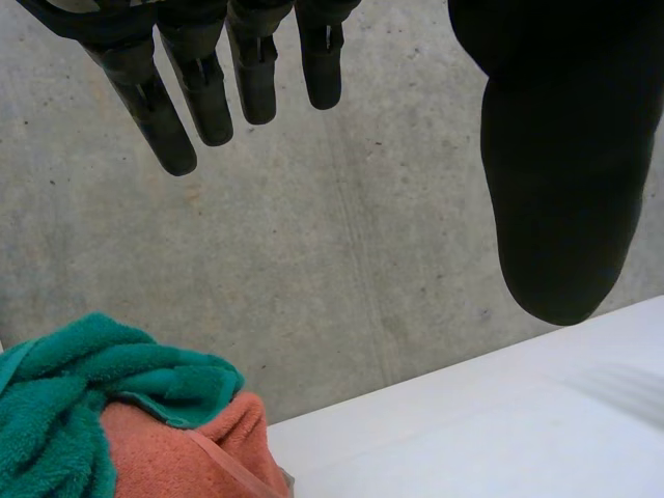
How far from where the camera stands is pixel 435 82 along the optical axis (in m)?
0.73

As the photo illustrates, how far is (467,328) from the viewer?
2.506ft

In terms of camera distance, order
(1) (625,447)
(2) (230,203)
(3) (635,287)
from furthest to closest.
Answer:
(3) (635,287) > (2) (230,203) > (1) (625,447)

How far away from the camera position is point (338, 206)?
0.70m

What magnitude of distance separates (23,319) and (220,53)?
1.677 feet

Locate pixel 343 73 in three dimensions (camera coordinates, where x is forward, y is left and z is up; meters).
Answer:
(0.698, -0.019, 0.309)

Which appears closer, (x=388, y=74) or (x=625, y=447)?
(x=625, y=447)

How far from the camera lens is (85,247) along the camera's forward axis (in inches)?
24.55

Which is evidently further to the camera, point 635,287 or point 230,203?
point 635,287

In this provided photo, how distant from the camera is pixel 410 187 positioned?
2.396 feet

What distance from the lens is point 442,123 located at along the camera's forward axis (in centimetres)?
73.9

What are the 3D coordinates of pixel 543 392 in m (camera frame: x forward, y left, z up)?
(0.578, -0.300, -0.201)

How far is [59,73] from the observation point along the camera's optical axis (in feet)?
1.99

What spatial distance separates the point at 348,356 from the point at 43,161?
22.57 inches

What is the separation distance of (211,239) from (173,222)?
63 mm

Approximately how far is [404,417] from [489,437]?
0.14 metres

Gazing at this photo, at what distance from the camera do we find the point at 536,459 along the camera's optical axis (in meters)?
0.44
